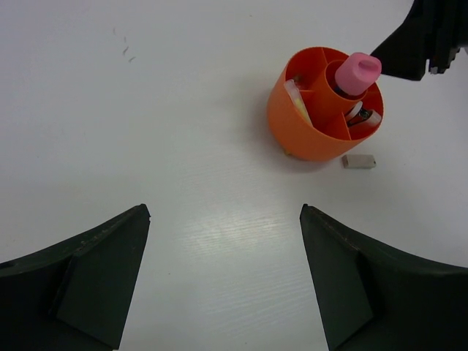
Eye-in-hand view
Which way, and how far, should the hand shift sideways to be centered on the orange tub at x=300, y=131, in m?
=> right by 0.090 meters
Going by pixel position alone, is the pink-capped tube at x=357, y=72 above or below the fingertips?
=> above
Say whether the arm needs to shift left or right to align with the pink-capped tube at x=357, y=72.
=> right
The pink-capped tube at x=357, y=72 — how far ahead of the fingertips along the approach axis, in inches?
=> approx. 8.3 inches
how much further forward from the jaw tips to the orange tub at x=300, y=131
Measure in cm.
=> approx. 19.6 centimeters
